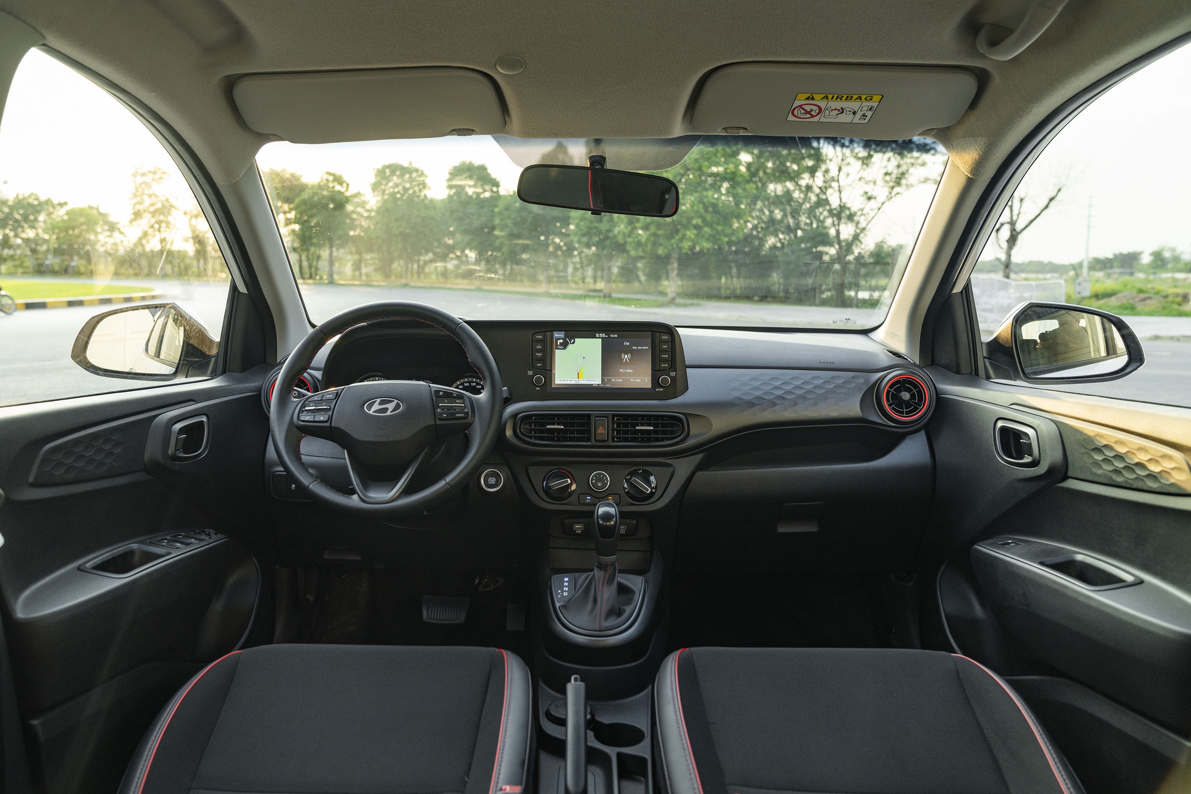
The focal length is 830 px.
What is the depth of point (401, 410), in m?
1.290
